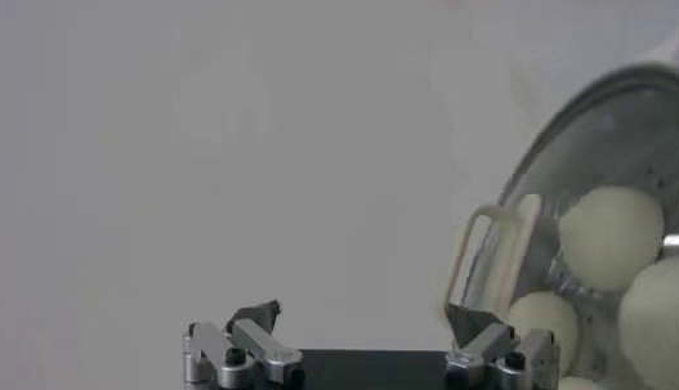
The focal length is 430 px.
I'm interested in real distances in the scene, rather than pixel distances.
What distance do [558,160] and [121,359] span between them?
23.80 inches

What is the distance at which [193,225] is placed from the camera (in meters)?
0.627

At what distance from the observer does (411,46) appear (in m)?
0.681

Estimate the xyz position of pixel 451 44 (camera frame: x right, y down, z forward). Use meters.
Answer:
(0.181, -0.242, 0.683)

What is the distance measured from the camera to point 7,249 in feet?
2.012

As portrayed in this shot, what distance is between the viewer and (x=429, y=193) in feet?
2.099

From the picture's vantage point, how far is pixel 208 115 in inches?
25.85

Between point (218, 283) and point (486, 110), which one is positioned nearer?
point (218, 283)

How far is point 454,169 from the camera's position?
0.646 meters

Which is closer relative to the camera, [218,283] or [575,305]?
[575,305]

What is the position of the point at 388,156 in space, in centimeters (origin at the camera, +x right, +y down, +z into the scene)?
(7.5, -5.9, 65.0)

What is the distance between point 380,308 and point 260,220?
0.217 metres

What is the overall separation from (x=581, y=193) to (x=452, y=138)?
0.315m

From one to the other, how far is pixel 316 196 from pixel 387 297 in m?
0.182

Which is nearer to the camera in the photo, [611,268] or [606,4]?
[611,268]

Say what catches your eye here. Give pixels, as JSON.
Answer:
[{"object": "cover handle", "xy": [487, 254]}]

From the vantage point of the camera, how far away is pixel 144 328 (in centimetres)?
59.9

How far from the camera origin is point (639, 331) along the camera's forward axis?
0.218m
